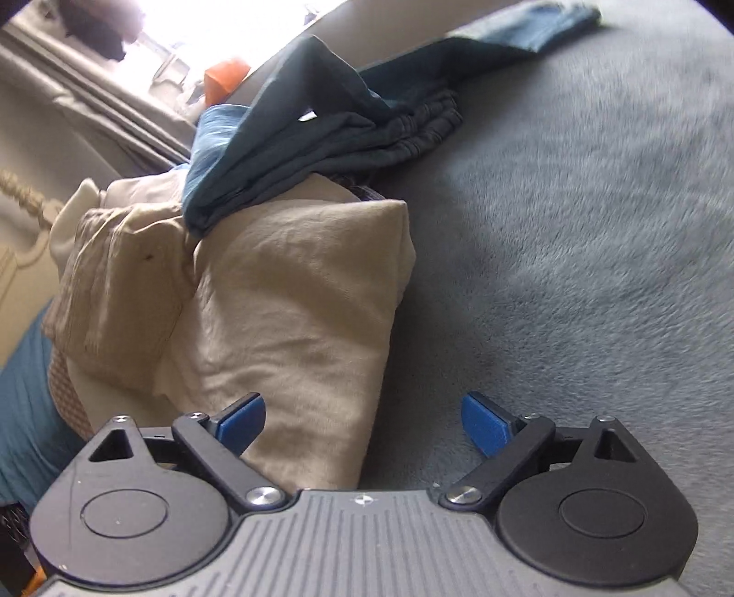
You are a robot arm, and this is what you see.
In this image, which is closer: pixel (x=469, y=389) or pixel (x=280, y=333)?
pixel (x=469, y=389)
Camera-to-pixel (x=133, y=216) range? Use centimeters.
26.9 cm
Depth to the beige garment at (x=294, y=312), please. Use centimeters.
17.8 cm
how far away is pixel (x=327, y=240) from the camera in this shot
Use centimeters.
16.8 cm
